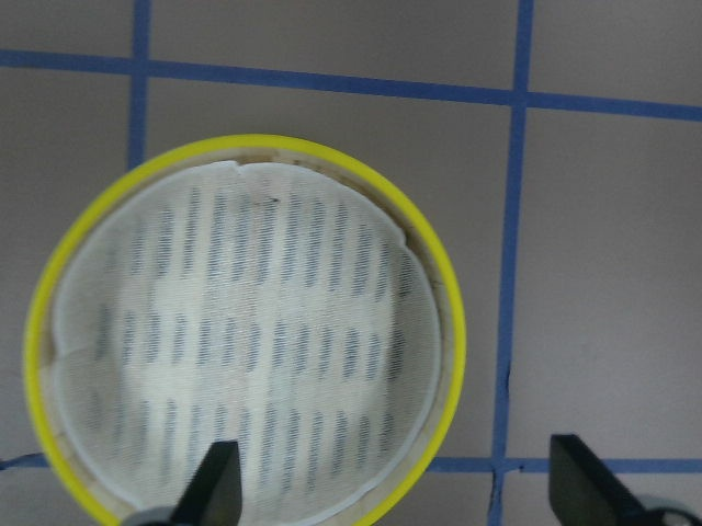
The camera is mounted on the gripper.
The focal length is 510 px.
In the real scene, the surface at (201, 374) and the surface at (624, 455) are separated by 28.3 centimeters, point to point.
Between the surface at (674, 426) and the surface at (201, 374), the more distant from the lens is the surface at (674, 426).
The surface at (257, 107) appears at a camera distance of 31.1 centimeters.
